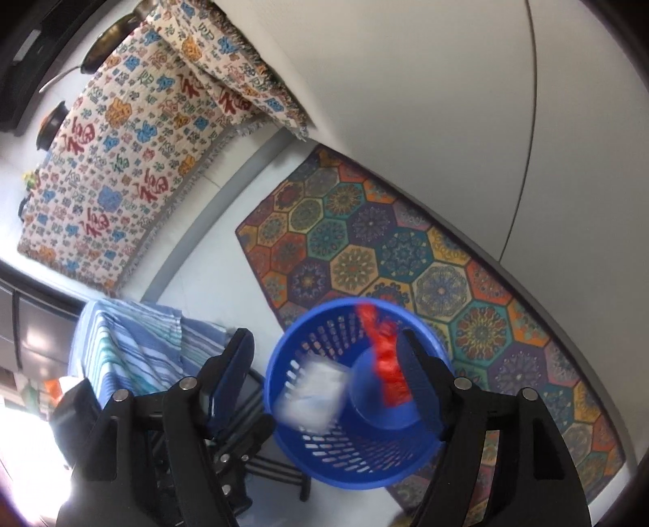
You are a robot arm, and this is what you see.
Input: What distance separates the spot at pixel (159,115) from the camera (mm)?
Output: About 553 mm
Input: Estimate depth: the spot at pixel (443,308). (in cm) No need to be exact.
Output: About 47 cm
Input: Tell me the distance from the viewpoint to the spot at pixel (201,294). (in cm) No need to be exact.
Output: About 88 cm
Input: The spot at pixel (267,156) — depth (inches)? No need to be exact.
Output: About 36 in
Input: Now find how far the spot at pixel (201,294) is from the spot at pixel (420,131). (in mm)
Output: About 887 mm
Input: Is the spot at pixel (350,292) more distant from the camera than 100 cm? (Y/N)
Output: N
